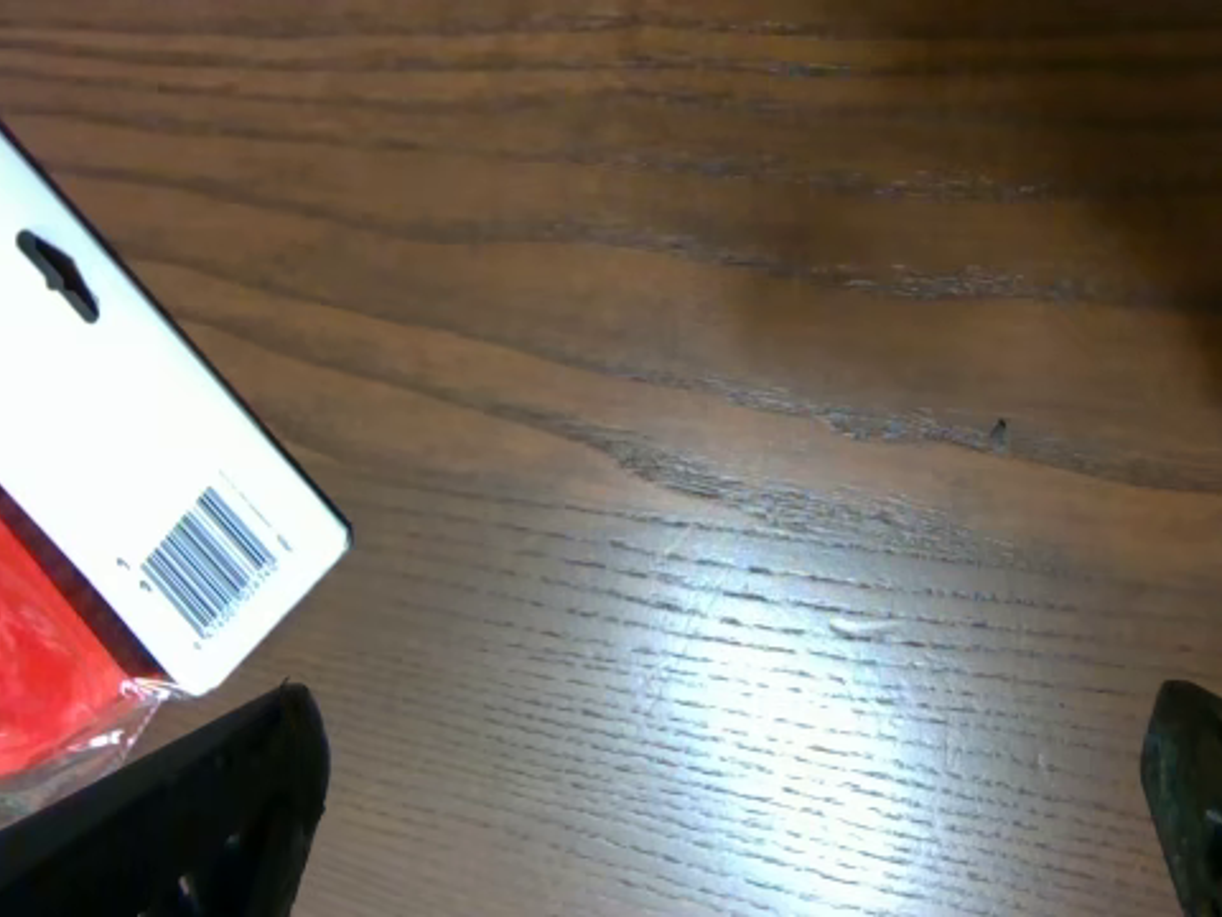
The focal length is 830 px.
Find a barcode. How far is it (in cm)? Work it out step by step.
Position in the image: (210, 561)
Edges: (174, 530), (243, 598)
Apparent span = sqrt((243 - 174)^2 + (598 - 530)^2) = 97 px
Physical span ≈ 2.4 cm
Distance from the camera = focal length * physical span / apparent span = 830 * 2.4 / 97 = 20.5 cm
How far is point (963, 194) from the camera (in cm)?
13.7
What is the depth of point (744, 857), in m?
0.179
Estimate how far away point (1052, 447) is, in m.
0.142
